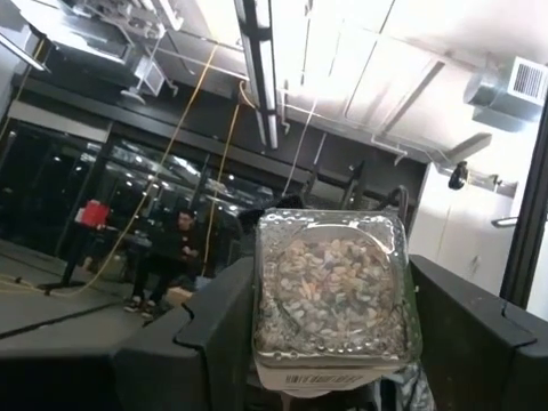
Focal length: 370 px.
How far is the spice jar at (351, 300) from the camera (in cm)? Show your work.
Real size ≈ 3.9 cm
Edge pixels: (257, 300), (413, 300)
Size in the image = 413 - 257 = 156 px
Depth = focal length × real size / size in the image = 370 × 3.9 / 156 = 9.2 cm
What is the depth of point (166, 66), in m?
4.598
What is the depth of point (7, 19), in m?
4.117
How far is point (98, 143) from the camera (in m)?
4.745
